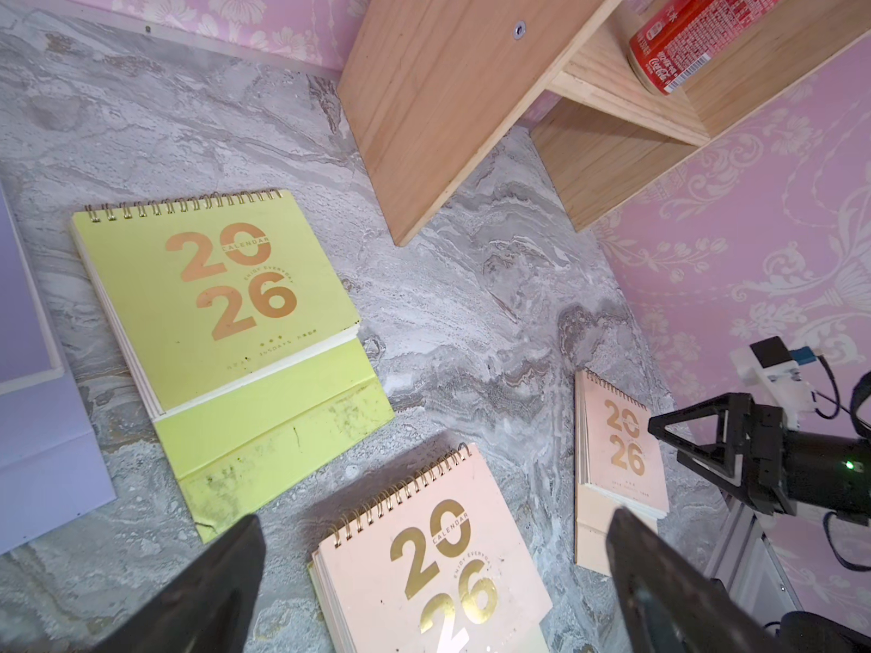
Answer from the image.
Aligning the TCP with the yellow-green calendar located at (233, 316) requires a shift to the left.
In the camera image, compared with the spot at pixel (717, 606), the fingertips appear higher.
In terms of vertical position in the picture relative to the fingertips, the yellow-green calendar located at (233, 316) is further up.
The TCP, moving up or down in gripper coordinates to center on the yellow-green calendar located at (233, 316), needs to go 1.2 inches down.
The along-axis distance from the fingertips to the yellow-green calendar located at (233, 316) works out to 7.0 inches.
